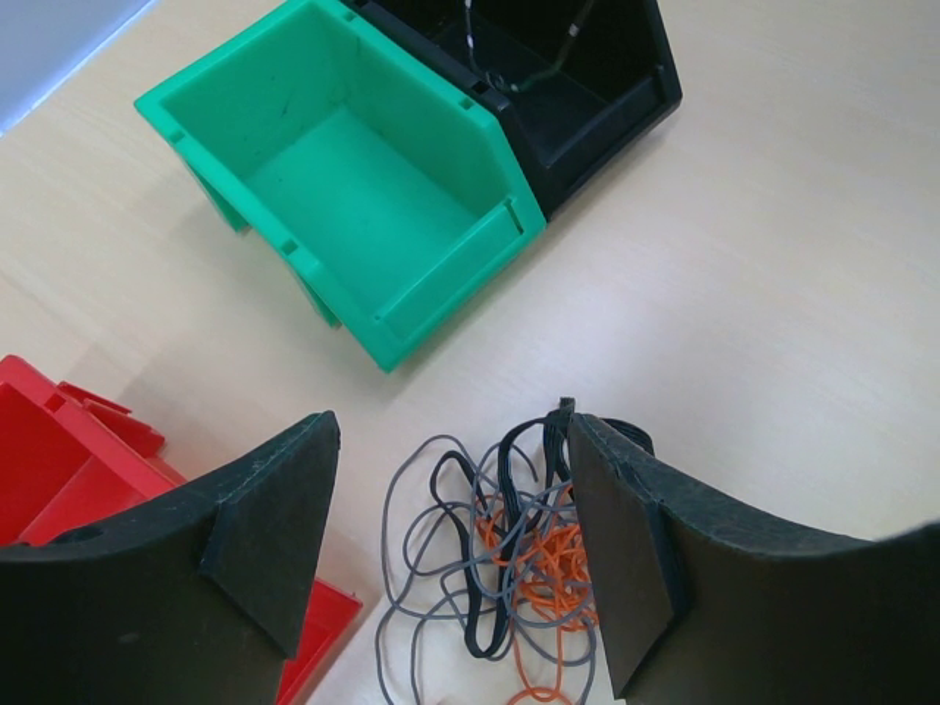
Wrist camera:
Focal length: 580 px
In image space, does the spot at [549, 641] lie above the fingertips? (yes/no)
No.
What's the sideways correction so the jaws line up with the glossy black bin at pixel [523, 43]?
4 centimetres right.
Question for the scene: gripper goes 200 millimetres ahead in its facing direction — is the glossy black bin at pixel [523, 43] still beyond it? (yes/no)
Yes.
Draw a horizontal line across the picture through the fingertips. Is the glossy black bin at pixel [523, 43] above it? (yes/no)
Yes.
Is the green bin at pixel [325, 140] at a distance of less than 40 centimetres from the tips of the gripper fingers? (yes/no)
Yes.
